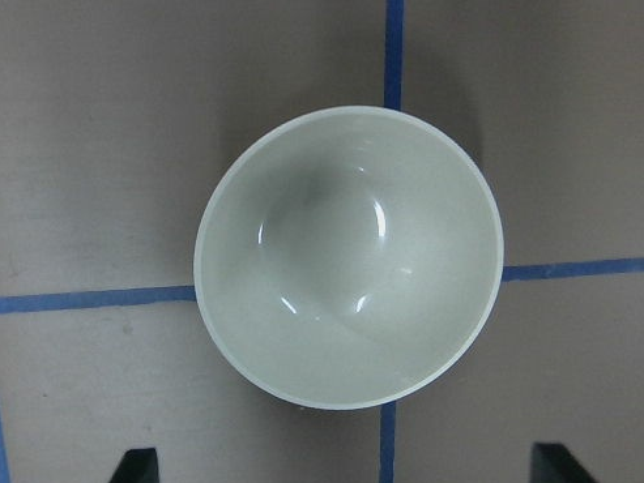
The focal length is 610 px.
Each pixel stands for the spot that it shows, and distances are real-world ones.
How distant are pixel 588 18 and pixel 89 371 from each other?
12.00 inches

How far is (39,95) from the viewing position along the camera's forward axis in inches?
10.33

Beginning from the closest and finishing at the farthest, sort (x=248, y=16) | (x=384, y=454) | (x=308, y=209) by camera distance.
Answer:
(x=248, y=16) → (x=308, y=209) → (x=384, y=454)

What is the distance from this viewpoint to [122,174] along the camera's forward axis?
27.9cm

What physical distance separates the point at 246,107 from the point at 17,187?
110 mm

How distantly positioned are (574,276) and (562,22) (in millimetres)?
135

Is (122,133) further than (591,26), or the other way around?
(591,26)

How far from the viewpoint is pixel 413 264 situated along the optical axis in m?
0.317

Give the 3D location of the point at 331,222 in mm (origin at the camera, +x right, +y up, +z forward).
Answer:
(4, 9, 303)

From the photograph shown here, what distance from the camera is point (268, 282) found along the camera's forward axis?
305mm

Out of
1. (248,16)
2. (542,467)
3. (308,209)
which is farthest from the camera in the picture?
(308,209)

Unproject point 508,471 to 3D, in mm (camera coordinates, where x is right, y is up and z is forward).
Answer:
(112, -139, 369)

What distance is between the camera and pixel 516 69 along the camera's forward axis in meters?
0.306

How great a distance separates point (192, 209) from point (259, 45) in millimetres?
83

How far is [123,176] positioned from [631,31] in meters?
0.263

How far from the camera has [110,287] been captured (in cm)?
29.2

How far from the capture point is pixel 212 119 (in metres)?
0.281

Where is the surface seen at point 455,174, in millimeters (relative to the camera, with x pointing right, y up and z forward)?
(62, 31, 285)

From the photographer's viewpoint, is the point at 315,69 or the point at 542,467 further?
the point at 315,69

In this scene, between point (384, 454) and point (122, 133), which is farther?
point (384, 454)

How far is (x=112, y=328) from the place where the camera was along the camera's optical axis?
0.976 ft

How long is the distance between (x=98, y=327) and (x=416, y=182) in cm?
17.2

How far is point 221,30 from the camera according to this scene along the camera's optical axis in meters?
0.272
